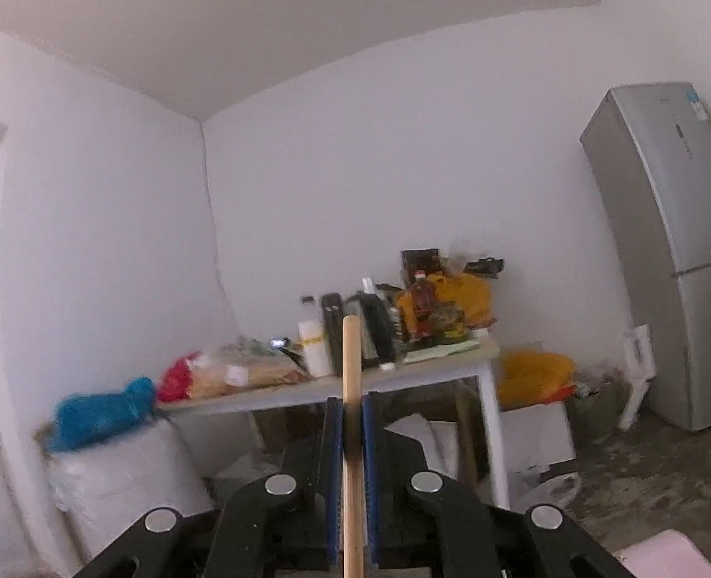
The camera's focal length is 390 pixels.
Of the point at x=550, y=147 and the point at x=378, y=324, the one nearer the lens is the point at x=378, y=324.
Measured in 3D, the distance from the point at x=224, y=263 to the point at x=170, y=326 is 0.7 m.
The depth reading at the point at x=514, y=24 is 2.0 m.
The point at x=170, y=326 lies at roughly 2.0 m from the camera.
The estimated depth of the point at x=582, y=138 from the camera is 1.9 m.
